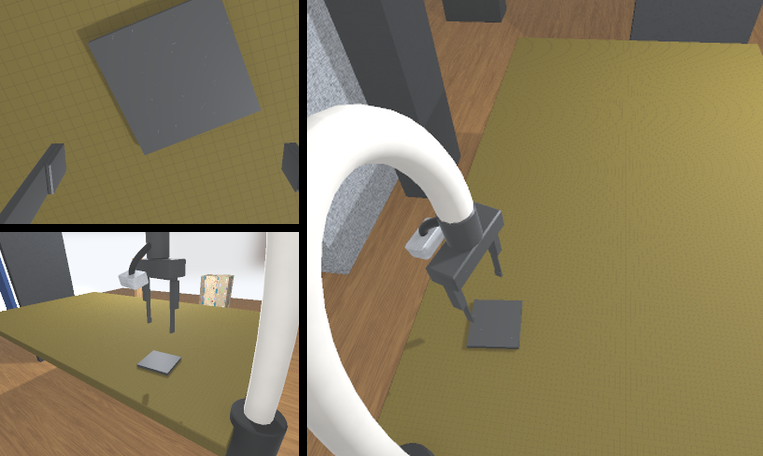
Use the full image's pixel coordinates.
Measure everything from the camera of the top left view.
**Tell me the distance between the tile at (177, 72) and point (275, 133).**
9.6 cm.

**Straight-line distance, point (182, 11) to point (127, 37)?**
4.1 cm.

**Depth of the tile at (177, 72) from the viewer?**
22.7 cm.

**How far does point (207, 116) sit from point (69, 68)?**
10.7 cm.

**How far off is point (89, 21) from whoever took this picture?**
22.3 cm.

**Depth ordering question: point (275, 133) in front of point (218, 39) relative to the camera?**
No.

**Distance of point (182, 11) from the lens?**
20.9 cm.

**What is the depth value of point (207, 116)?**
24.0 cm.

